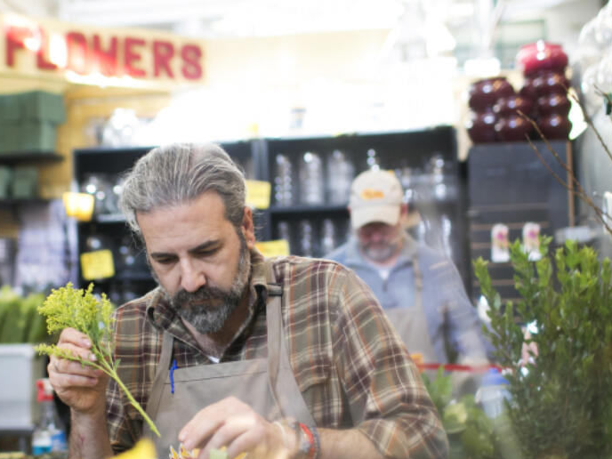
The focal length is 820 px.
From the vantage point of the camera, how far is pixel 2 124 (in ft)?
22.9

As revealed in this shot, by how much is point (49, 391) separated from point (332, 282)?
1.67 meters

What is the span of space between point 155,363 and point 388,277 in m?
2.12

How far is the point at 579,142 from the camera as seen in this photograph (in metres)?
4.36

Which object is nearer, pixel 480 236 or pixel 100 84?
pixel 480 236

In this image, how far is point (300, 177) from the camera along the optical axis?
18.0 ft

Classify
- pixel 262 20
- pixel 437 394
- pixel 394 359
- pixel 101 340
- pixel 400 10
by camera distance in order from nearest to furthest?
pixel 101 340 < pixel 394 359 < pixel 437 394 < pixel 400 10 < pixel 262 20

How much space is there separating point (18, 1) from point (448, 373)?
8.20 m

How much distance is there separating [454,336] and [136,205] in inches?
93.1

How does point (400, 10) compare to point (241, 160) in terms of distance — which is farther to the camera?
point (400, 10)

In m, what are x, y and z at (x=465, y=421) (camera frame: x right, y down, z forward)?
(0.39, 0.47, 2.05)

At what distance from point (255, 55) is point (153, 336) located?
447cm

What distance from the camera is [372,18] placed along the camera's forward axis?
8.57 meters

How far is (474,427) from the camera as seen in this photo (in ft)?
6.63

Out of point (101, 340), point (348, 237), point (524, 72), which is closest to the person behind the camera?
point (101, 340)

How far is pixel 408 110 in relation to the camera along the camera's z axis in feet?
18.7

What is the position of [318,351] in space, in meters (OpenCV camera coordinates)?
(0.02, 0.25, 1.68)

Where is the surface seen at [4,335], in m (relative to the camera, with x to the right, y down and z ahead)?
(-1.72, 0.60, 4.54)

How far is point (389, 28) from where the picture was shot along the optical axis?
624 cm

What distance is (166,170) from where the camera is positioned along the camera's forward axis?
162 cm

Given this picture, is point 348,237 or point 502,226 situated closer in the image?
point 502,226

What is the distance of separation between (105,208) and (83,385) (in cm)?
436

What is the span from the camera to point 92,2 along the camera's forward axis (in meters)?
9.31
